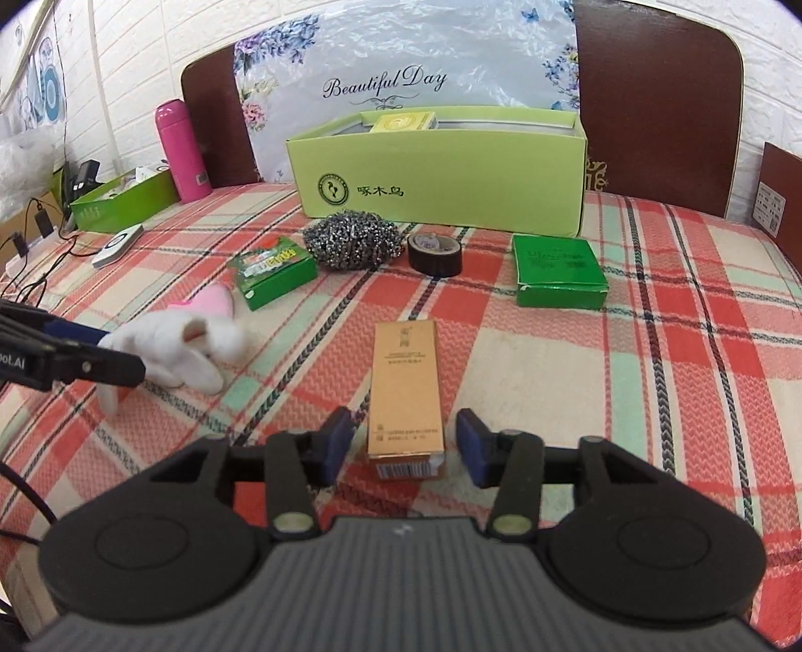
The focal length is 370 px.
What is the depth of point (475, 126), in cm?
38.8
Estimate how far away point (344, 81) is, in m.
0.409
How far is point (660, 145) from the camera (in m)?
0.313
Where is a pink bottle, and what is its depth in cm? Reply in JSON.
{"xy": [174, 125], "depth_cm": 47.6}
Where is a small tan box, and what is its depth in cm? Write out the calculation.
Position in the image: (405, 422)
Edges: (370, 402), (439, 399)
Apparent size = √((439 − 370)² + (402 − 399)²) = 69 px
Real size ≈ 2.6 cm
Distance = focal length × real size / apparent size = 370 × 2.6 / 69 = 13.9 cm
